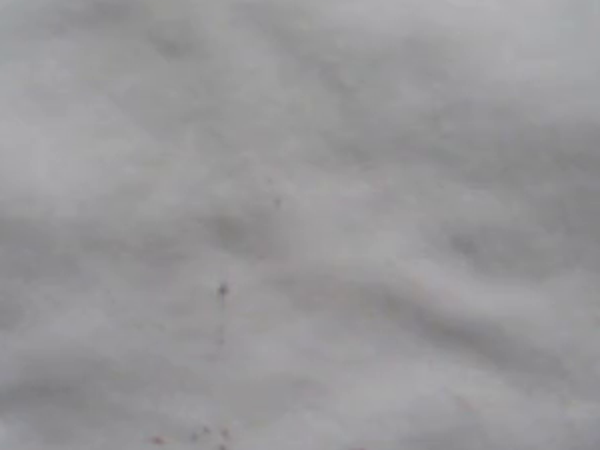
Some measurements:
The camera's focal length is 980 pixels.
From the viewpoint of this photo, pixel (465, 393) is 119 mm away.
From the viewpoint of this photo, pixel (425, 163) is 113 mm away.
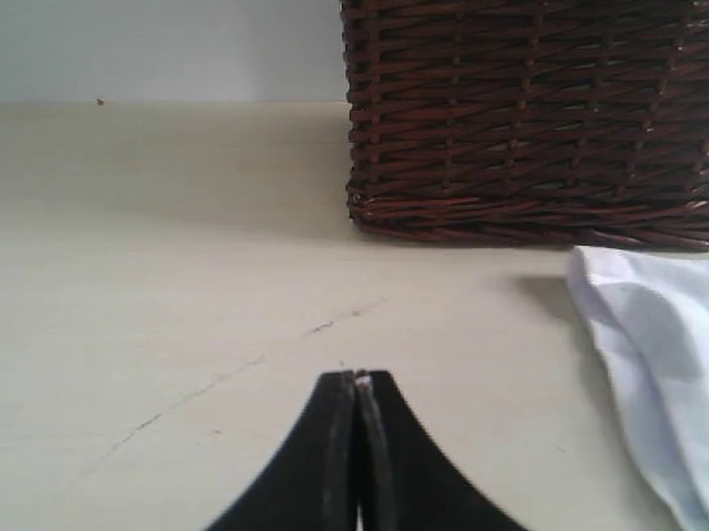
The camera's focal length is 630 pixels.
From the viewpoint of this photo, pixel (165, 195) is 508 mm away.
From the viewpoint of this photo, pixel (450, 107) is 391 mm away.
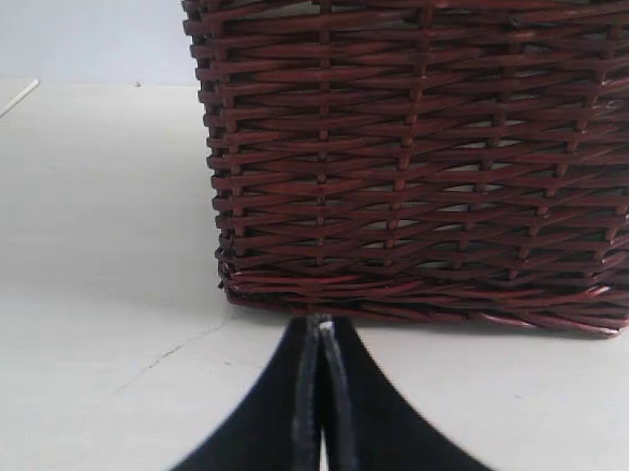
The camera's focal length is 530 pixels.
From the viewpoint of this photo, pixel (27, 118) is 584 mm away.
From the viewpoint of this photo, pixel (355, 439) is 71 mm away.
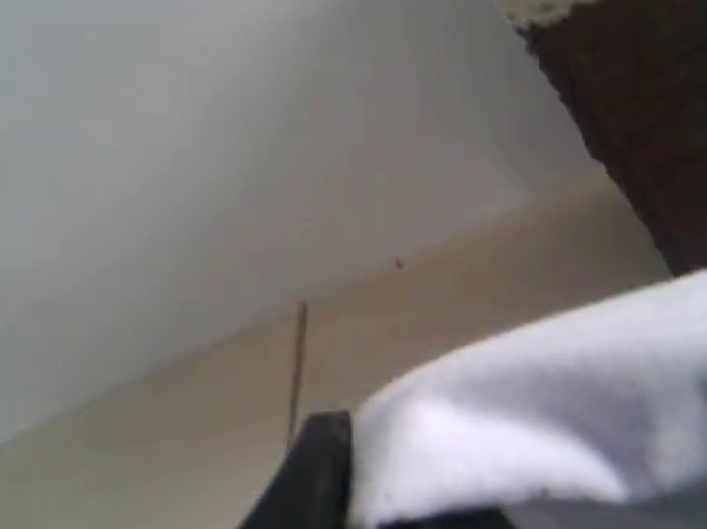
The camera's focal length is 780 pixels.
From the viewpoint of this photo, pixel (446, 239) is 832 mm away.
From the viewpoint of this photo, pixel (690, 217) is 486 mm away.
